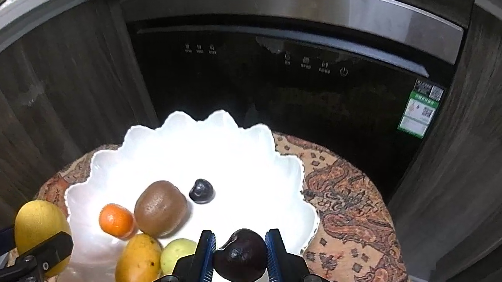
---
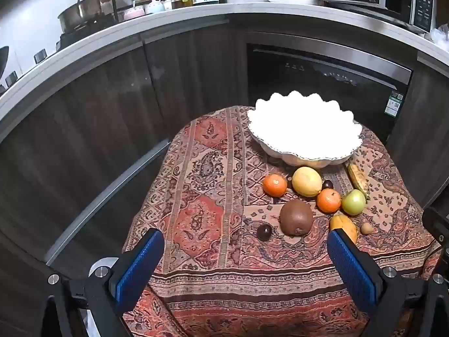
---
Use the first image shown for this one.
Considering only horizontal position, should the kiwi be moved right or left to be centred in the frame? Right
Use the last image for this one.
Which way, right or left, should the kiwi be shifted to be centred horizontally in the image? Left
